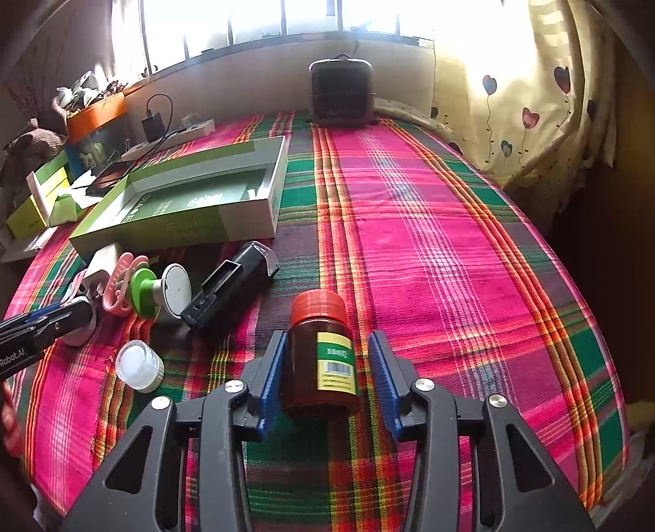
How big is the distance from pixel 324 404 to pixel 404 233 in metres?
0.142

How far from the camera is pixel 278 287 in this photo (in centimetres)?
15.6

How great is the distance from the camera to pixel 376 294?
0.149 metres

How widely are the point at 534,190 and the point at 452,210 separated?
445 mm

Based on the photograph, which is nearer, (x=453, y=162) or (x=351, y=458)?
(x=351, y=458)

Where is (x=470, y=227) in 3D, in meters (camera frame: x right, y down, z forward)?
(0.126, -0.041, 0.190)

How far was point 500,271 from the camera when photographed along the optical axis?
6.11 inches

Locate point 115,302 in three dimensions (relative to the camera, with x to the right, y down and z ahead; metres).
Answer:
(-0.152, 0.020, 0.134)

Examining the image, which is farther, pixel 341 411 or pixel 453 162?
pixel 453 162

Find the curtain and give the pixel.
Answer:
[532, 123]

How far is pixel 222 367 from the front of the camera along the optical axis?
120 mm

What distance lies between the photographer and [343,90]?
1.140 ft

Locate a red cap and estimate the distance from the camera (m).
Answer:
(319, 307), 0.116 m

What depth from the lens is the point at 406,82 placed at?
468 mm

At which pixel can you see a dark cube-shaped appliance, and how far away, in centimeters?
[342,92], 35.1 centimeters

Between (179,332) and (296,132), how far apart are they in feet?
1.237

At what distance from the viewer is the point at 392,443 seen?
9.1 centimetres

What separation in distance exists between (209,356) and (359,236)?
131 mm

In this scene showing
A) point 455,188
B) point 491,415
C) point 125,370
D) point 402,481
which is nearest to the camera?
point 491,415

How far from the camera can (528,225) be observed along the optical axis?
194 mm
